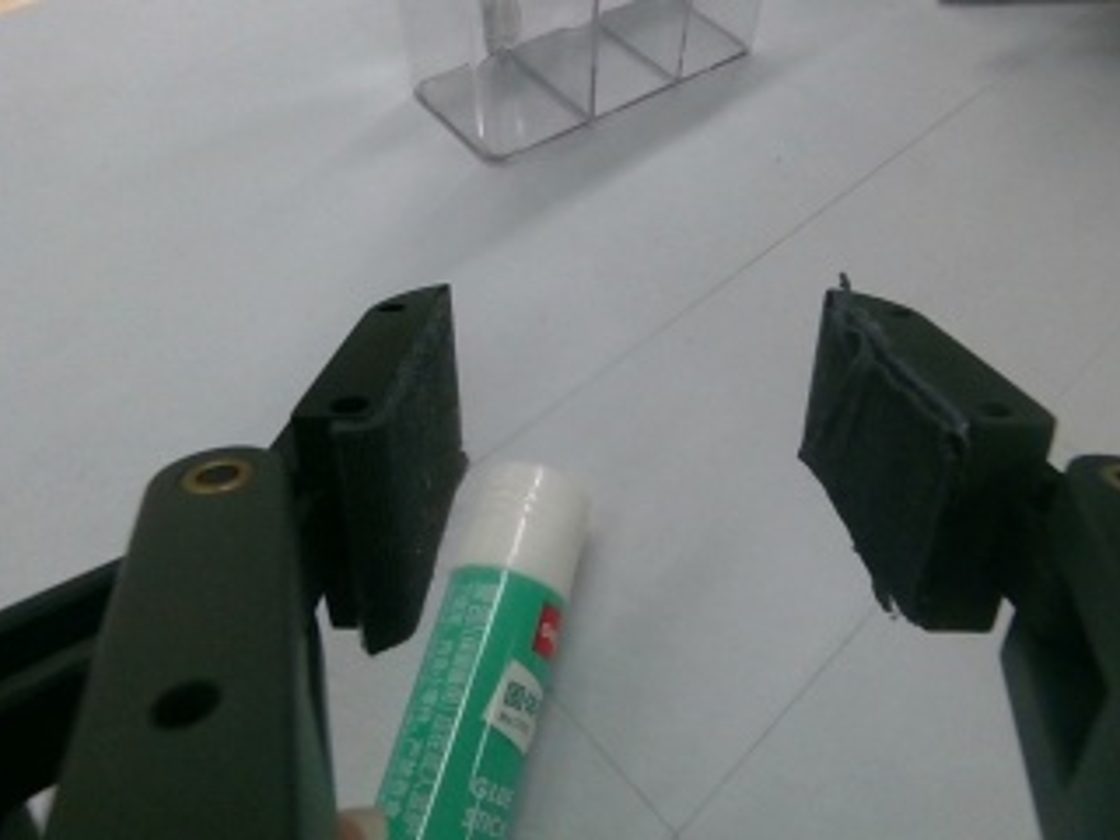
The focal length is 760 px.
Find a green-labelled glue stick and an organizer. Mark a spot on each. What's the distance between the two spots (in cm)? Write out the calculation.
Green-labelled glue stick: at (446, 796), depth ≈ 13.0 cm
Organizer: at (526, 64), depth ≈ 23.9 cm
Difference across the image ≈ 17.7 cm
Depth difference = 23.9 - 13.0 = 10.9 cm
Distance = √(difference across the image² + depth difference²) = √(17.7² + 10.9²) = 20.8 cm
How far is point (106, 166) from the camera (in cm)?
25.6
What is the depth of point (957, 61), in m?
0.304
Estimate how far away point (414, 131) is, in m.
0.270
